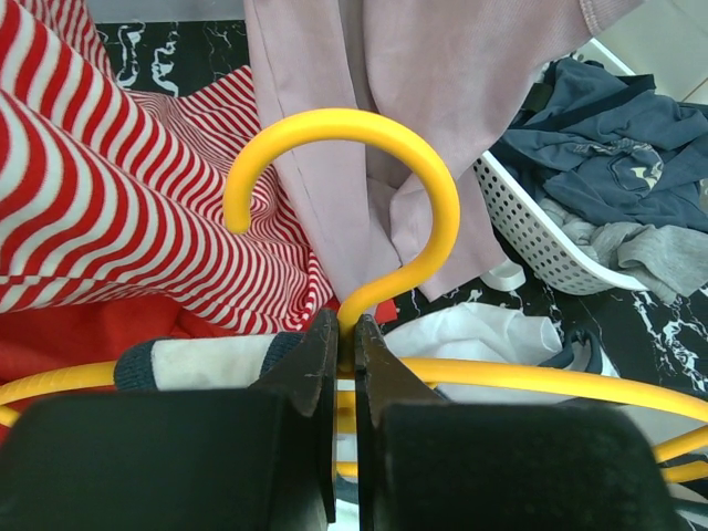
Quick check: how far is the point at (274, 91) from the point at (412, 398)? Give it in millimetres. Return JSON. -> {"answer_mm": 275}
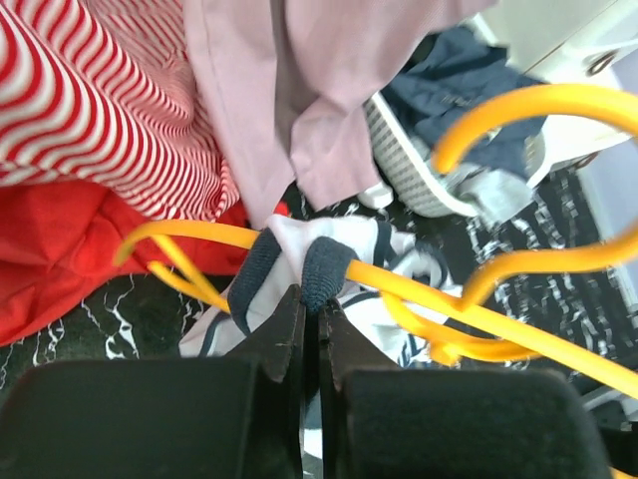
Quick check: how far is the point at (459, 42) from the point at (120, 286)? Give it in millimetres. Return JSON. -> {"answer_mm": 491}
